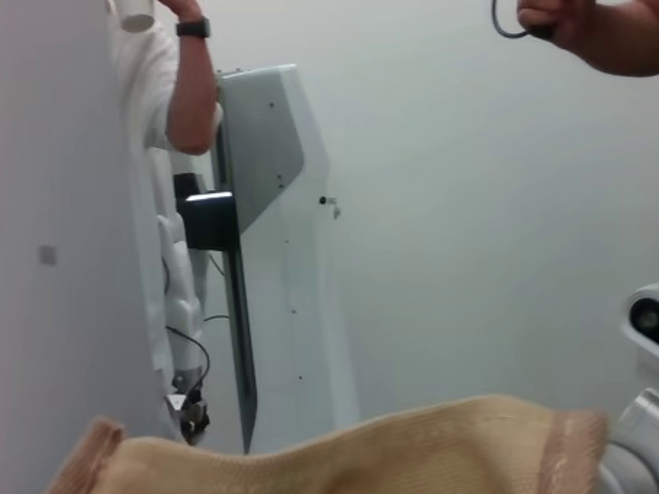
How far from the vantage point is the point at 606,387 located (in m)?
2.700

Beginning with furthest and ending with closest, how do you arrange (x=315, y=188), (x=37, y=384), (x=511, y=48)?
(x=511, y=48) → (x=315, y=188) → (x=37, y=384)

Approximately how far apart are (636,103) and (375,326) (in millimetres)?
969

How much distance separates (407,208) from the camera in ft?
8.521

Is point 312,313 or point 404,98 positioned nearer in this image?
point 312,313

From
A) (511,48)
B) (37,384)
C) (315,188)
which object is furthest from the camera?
(511,48)

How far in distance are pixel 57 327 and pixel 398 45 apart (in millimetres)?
1772

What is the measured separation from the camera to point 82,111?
1.016 meters

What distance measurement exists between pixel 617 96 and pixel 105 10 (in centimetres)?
178.7

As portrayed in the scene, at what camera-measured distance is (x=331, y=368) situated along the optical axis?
7.056ft

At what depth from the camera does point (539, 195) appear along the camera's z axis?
2.574 meters

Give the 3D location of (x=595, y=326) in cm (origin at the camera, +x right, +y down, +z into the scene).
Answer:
(78.0, 23.3, 264.6)

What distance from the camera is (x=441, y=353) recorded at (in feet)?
8.789

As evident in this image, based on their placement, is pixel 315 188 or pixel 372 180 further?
pixel 372 180

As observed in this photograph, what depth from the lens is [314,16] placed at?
8.207ft

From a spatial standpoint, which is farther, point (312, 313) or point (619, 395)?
point (619, 395)

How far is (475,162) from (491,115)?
0.137 metres

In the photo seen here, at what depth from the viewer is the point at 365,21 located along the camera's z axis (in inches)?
98.30

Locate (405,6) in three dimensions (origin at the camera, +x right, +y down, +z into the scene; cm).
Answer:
(21.1, -67.0, 248.5)

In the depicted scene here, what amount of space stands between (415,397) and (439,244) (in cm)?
47.3

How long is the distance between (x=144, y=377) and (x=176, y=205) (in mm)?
1013

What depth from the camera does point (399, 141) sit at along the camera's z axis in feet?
8.397

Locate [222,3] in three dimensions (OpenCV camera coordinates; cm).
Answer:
(-30.4, -69.2, 251.2)
